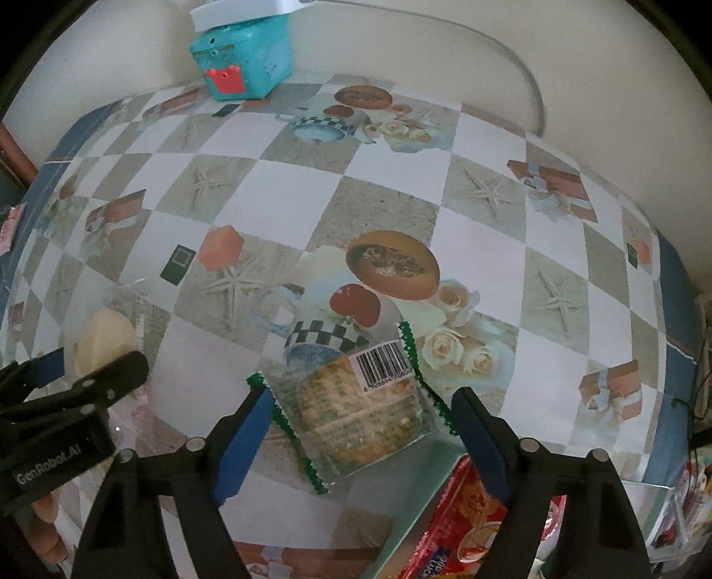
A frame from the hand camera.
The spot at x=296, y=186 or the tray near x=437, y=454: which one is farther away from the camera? Farther: the spot at x=296, y=186
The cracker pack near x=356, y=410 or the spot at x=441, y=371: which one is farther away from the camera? Farther: the spot at x=441, y=371
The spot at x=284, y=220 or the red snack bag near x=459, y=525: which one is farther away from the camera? Farther: the spot at x=284, y=220
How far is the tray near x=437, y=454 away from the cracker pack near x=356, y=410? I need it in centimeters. Somewhere around 4.9 centimeters.
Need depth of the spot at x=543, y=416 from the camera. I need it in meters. Depth: 0.130 meters.
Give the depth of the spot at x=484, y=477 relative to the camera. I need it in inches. I'd estimate 2.8 inches.
